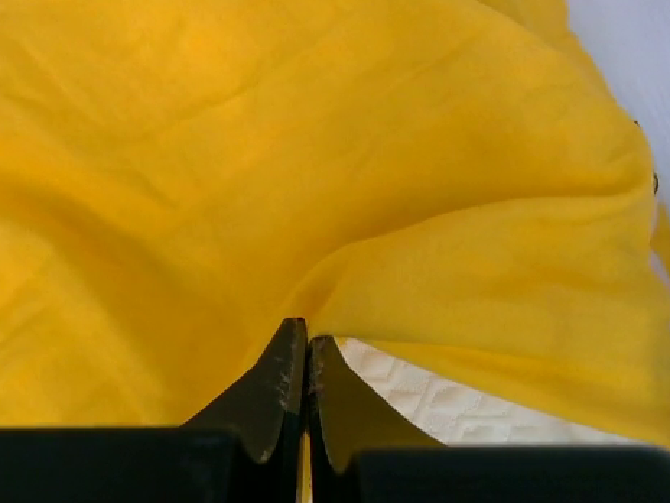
viewer distance to the spot at (662, 80): 26 centimetres
distance from the spot at (132, 323) to the spot at (279, 161): 8 centimetres
more remote of the spot at (273, 430) and the spot at (279, 161): the spot at (279, 161)
measured depth of the spot at (132, 323): 20 centimetres
lens-to-spot at (428, 41) distance: 21 centimetres
distance camera to the spot at (478, 243): 20 centimetres
